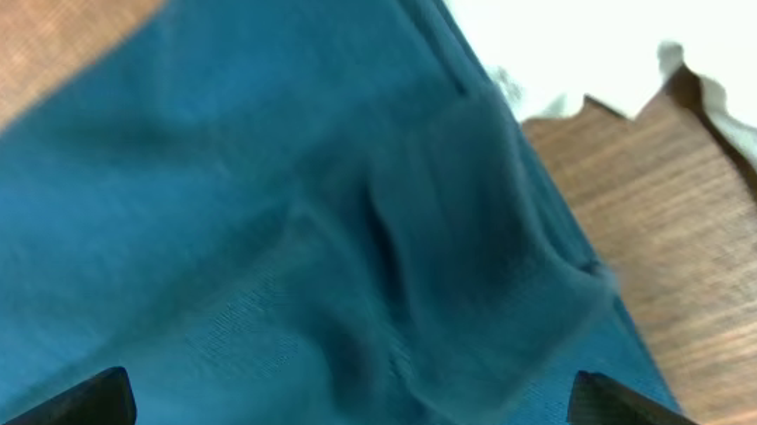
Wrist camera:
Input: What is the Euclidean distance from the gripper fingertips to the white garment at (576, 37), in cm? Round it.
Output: 10 centimetres
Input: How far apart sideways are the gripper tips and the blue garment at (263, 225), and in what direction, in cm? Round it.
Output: 3 centimetres left
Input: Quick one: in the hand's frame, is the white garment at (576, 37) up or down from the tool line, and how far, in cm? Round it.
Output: 7 centimetres up
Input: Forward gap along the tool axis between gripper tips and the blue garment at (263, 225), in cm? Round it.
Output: 7 centimetres
